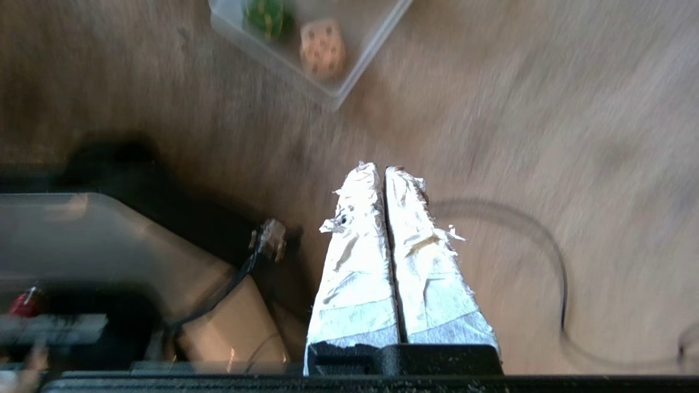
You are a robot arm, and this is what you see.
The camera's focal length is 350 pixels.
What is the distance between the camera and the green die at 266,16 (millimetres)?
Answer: The camera is 424 millimetres from the green die at 266,16.
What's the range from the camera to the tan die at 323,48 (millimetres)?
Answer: Close to 443 millimetres.
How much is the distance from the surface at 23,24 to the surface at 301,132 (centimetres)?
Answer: It's about 40.4 centimetres.
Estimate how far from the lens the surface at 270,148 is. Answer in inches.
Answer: Depth: 21.5 inches.
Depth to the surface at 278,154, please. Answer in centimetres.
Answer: It's roughly 55.1 centimetres from the lens.
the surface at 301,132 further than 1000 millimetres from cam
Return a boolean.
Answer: False
